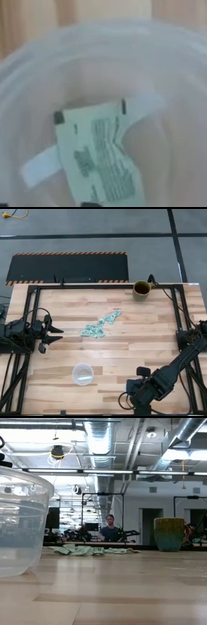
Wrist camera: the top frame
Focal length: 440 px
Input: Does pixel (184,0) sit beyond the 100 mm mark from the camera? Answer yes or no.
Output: yes
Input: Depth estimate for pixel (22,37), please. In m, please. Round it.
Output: 0.22 m
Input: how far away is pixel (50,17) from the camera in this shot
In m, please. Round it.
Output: 0.22 m
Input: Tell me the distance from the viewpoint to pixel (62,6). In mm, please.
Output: 223 mm
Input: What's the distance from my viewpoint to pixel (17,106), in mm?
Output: 122 mm
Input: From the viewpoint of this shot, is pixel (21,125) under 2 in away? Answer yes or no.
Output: no
